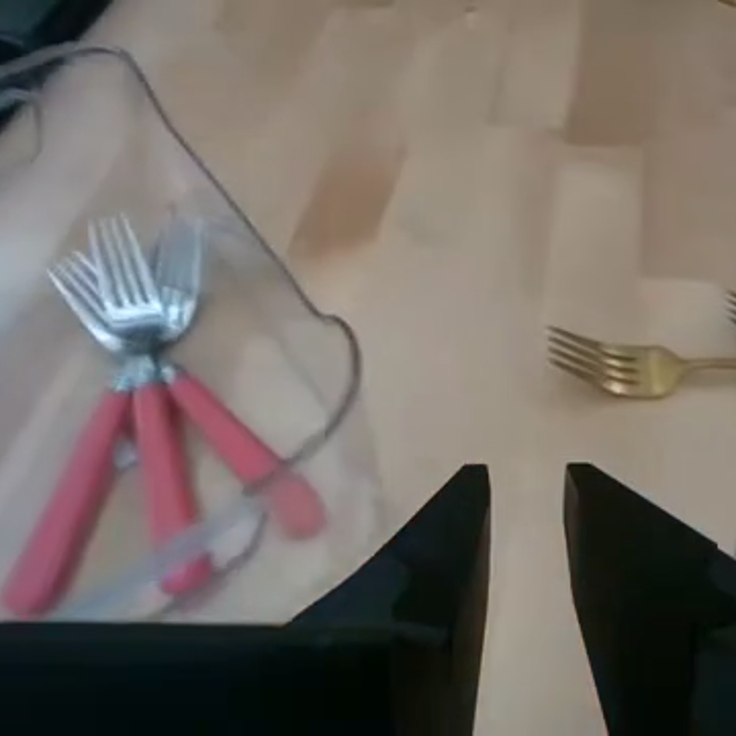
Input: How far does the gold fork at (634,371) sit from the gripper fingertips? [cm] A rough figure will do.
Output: 20 cm
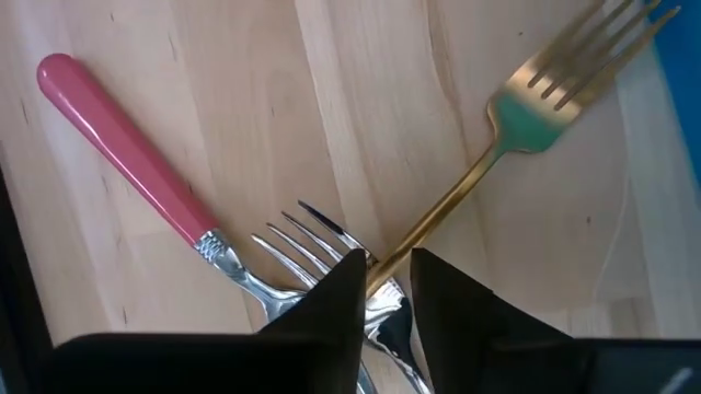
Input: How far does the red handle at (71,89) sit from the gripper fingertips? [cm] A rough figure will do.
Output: 14 cm
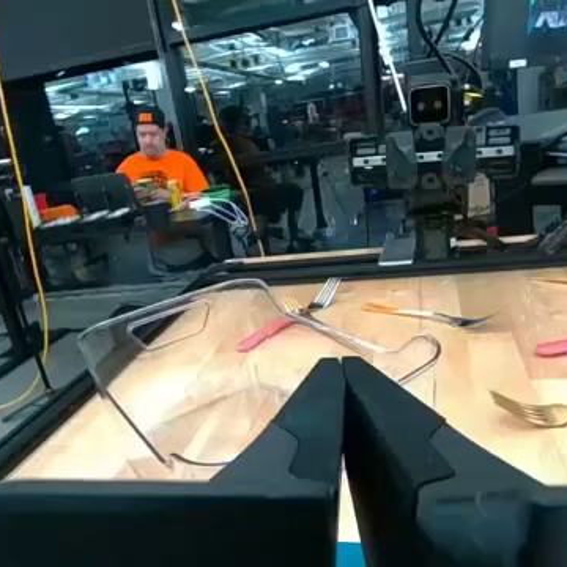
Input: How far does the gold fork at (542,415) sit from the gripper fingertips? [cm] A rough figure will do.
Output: 34 cm
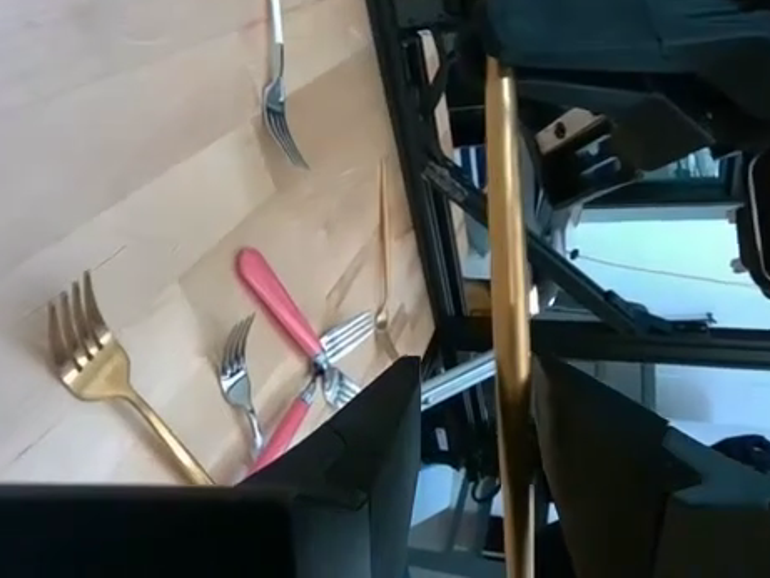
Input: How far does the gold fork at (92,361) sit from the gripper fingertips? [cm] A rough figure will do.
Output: 18 cm
